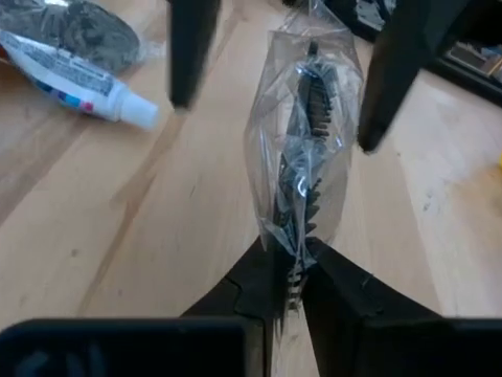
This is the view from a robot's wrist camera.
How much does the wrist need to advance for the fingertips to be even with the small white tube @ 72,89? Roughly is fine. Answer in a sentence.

The forward offset of the small white tube @ 72,89 from the gripper's fingertips along the approach axis is 97 mm.

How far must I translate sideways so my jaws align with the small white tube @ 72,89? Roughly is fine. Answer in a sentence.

Measured left/right from the fingertips, the small white tube @ 72,89 sits 109 mm left.

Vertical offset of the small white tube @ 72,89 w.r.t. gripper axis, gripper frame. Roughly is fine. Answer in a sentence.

The up/down move of the end effector in its own frame that lines it up with the small white tube @ 72,89 is 43 mm up.

